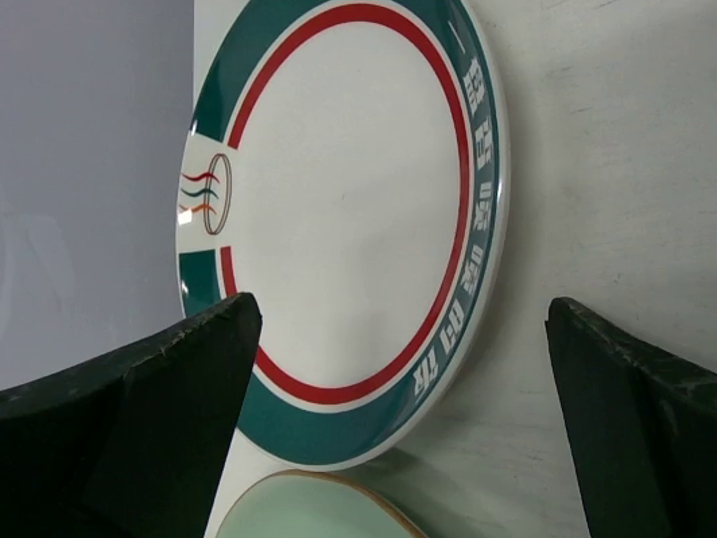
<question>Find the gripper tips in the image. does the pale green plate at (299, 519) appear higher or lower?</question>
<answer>Lower.</answer>
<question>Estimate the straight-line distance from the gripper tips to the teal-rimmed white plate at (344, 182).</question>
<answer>3.1in.</answer>
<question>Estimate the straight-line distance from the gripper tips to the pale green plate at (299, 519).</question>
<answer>4.2in.</answer>
